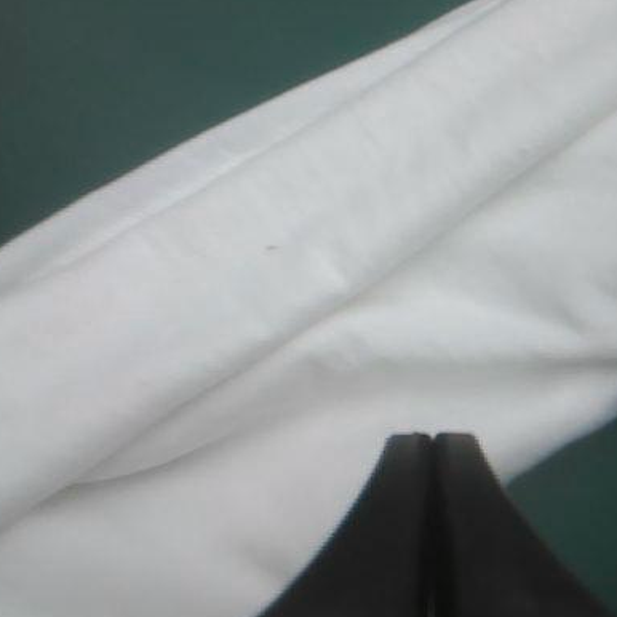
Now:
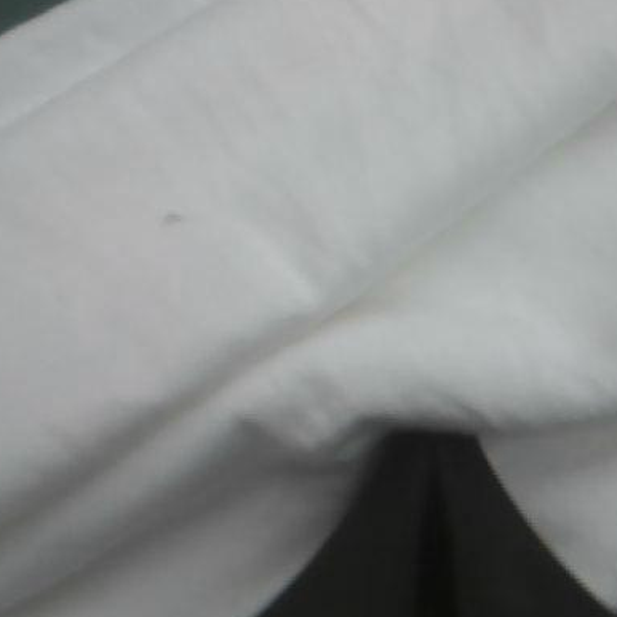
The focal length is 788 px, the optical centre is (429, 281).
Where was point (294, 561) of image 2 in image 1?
[329, 438]
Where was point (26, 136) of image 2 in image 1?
[183, 203]
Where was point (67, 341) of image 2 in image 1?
[207, 312]
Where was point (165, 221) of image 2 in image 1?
[259, 248]
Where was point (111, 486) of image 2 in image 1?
[229, 392]
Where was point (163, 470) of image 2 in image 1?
[258, 383]
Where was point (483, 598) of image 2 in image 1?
on the gripper
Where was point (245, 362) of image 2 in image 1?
[303, 324]
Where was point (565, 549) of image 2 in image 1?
[482, 432]
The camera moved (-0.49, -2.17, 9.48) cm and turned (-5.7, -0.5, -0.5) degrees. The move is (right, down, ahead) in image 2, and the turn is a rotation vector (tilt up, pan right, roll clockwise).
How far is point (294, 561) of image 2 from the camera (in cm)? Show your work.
Match in image 1: (329, 438)
Lens distortion: small
Without the rotation = (329, 438) rotated by (5.7, 0.5, 0.5) degrees = (336, 357)
Parallax in y = 357 - 561 = -204 px
Pixels from centre = 357 - 281 = 76 px
Depth = (focal length * move down - pixels from centre * move ahead) / parallax = (788 * (-2.17) - 76 * 9.48) / (-204) = (-1709.96 - 720.48) / (-204) = -2430.44 / (-204) = 11.9 cm
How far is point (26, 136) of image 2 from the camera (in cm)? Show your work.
Match in image 1: (183, 203)
Lens distortion: small
Without the rotation = (183, 203) rotated by (5.7, 0.5, 0.5) degrees = (188, 121)
Parallax in x = 188 - 26 = 162 px
Pixels from centre = 188 - 429 = -241 px
Depth = (focal length * move right - pixels from centre * move ahead) / parallax = (788 * (-0.49) - (-241) * 9.48) / 162 = (-386.12 - (-2284.68)) / 162 = 1898.56 / 162 = 11.7 cm
